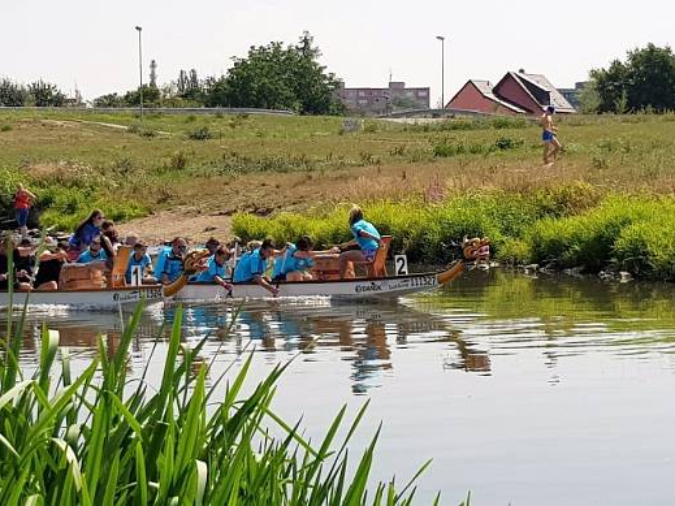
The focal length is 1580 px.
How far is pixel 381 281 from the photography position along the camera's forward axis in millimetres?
24251

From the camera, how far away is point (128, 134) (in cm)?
7551

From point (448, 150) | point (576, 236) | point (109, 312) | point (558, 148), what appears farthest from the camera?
point (448, 150)

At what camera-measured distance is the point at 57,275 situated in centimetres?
2458

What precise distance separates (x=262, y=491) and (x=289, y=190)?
3791cm

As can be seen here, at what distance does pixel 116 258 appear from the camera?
24.4m

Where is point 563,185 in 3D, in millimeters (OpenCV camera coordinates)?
(4769, -1426, 33313)

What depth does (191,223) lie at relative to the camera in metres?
42.0

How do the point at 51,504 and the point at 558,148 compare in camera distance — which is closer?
the point at 51,504

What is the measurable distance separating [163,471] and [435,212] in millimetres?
28019

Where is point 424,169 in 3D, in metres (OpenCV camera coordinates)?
(2.45, -2.34, 44.33)

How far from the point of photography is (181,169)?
177 feet

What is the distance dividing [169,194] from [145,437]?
136 ft

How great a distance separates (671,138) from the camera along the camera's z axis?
52026 millimetres

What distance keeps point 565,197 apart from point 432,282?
9.45 meters

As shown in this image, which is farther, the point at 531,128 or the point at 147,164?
the point at 531,128

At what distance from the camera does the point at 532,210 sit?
3283cm

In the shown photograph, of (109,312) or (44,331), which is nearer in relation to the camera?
(44,331)

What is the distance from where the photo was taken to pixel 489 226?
3222 centimetres

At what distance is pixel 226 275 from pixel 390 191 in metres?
12.7

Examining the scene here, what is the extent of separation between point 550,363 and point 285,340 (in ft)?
12.9

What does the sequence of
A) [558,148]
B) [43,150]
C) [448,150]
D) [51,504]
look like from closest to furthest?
1. [51,504]
2. [558,148]
3. [448,150]
4. [43,150]

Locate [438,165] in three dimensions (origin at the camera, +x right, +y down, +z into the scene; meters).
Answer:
(2.95, -2.53, 45.84)
